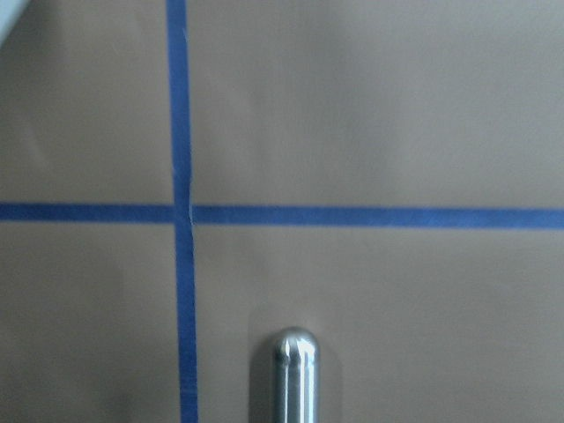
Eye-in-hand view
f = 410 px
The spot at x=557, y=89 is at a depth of 181 millimeters.
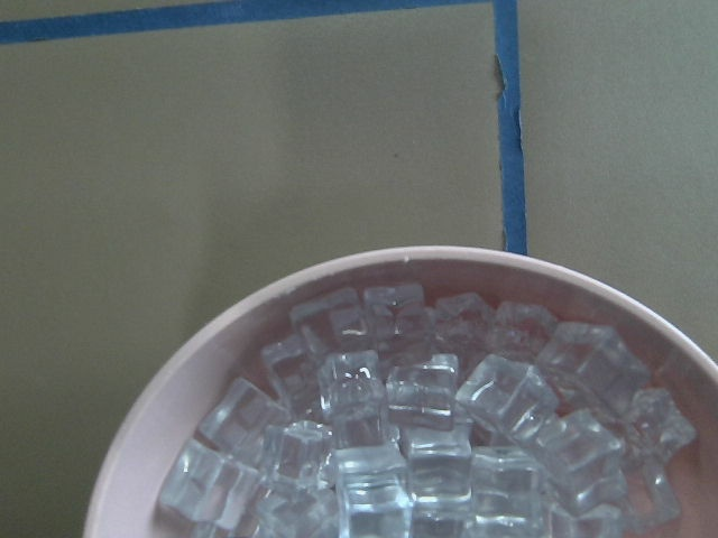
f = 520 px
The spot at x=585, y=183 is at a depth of 231 millimeters.
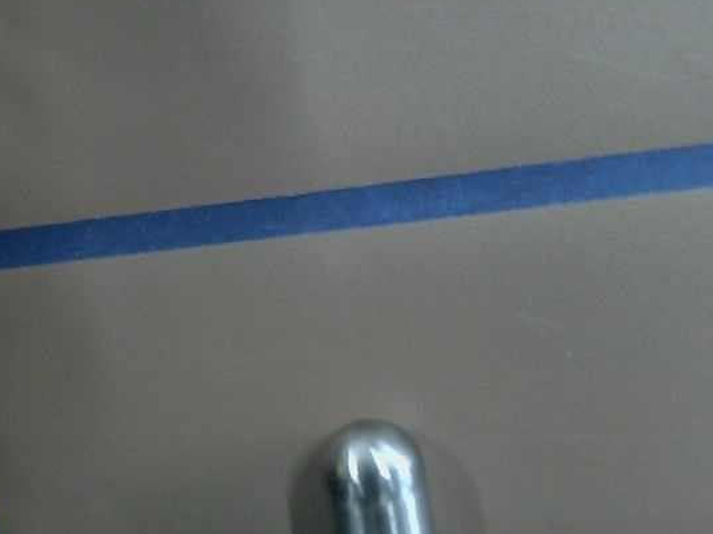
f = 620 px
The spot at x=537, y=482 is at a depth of 150 millimeters.
